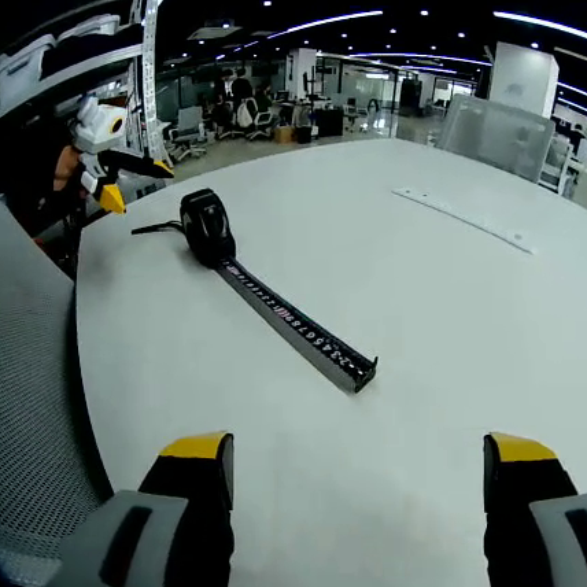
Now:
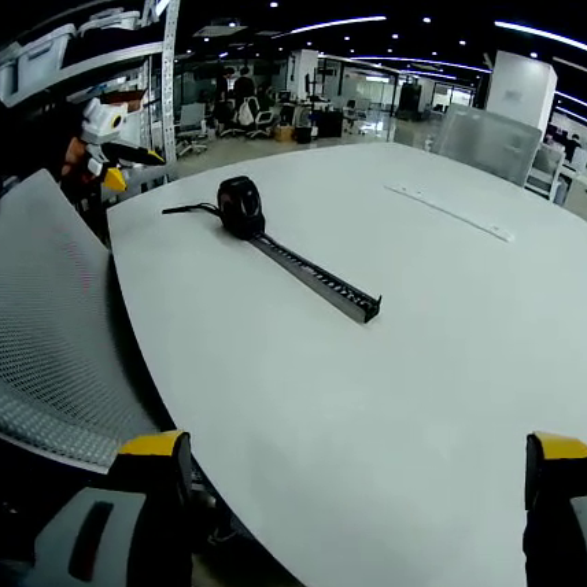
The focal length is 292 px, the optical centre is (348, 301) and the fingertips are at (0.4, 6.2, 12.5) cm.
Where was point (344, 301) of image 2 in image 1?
[328, 361]
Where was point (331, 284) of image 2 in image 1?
[311, 336]
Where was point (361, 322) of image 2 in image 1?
[349, 391]
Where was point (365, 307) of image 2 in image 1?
[354, 374]
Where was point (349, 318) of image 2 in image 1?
[334, 386]
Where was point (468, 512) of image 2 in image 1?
out of view
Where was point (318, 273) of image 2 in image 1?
[296, 318]
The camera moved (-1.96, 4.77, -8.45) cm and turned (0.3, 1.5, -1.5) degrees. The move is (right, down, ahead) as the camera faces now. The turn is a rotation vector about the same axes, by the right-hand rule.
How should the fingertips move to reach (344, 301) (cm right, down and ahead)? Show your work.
In image 1: (328, 361)
Lens distortion: small
With the camera's turn undone = (328, 361) rotated by (-0.3, -1.5, 1.5) degrees = (319, 362)
Parallax in y = 362 − 301 = 61 px
Pixels from centre = 362 − 301 = 61 px
Depth = (focal length × move down − pixels from centre × move ahead) / parallax = (292 × 4.77 − 61 × (-8.45)) / 61 = (1392.84 − (-515.45)) / 61 = 1908.29 / 61 = 31.3 cm
Right of the camera = (x − centre x) × depth / focal length = (344 − 348) × 31.3 / 292 = -0.4 cm
Down from the camera = (y − centre y) × depth / focal length = (301 − 301) × 31.3 / 292 = 0.0 cm
From the fingertips = (right, down, depth) − fingertips = (-0.4, 0.0, 31.3) − (0.4, 6.2, 12.5) = (-0.8, -6.2, 18.8) cm
Between the fingers? no
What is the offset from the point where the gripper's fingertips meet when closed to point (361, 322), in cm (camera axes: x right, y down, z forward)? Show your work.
In image 1: (349, 391)
Lens distortion: small
With the camera's turn undone = (349, 391) rotated by (-0.3, -1.5, 1.5) degrees = (339, 393)
Parallax in y = 393 − 322 = 71 px
Pixels from centre = 393 − 301 = 92 px
Depth = (focal length × move down − pixels from centre × move ahead) / parallax = (292 × 4.77 − 92 × (-8.45)) / 71 = (1392.84 − (-777.4)) / 71 = 2170.24 / 71 = 30.6 cm
Right of the camera = (x − centre x) × depth / focal length = (361 − 348) × 30.6 / 292 = 1.4 cm
Down from the camera = (y − centre y) × depth / focal length = (322 − 301) × 30.6 / 292 = 2.2 cm
From the fingertips = (right, down, depth) − fingertips = (1.4, 2.2, 30.6) − (0.4, 6.2, 12.5) = (1.0, -4.0, 18.1) cm
Between the fingers? no
